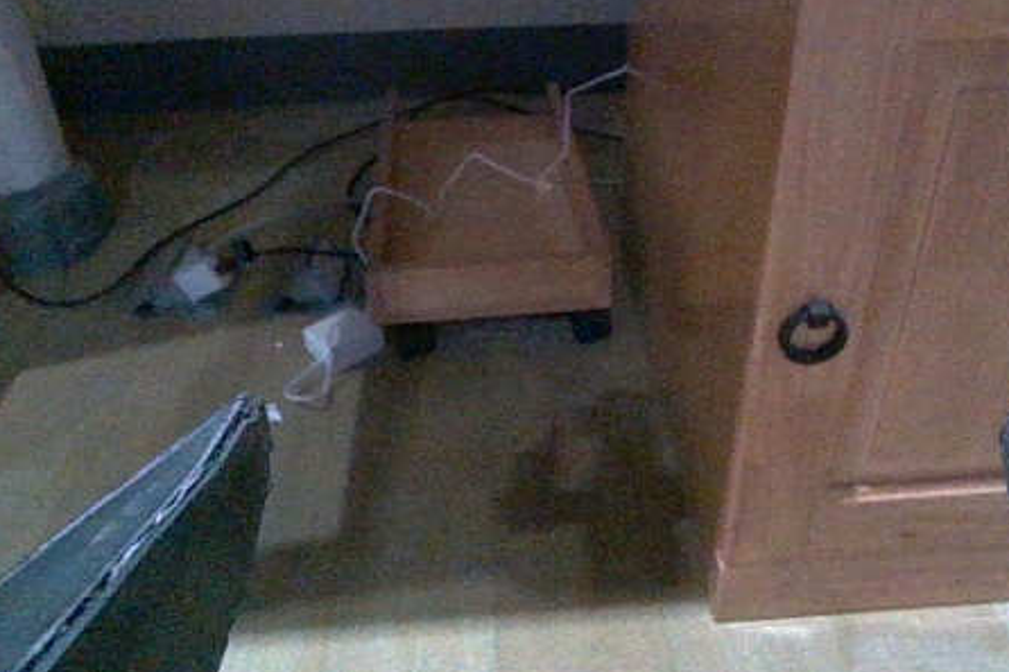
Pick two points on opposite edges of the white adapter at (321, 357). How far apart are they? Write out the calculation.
Real span ≈ 12.0 cm
Edges: (285, 392), (368, 315)
Span in the image = √((368 - 285)² + (392 - 315)²) = 113 px
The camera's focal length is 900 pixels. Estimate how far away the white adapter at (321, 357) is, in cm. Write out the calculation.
Distance = focal length · real span / span in the image = 900 · 12.0 / 113 = 95.6 cm
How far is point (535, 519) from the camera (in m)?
0.786
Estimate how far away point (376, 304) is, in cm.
96.0
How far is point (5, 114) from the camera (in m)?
1.072
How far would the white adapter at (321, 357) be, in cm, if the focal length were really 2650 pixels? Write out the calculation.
Distance = focal length · real span / span in the image = 2650 · 12.0 / 113 = 281.4 cm
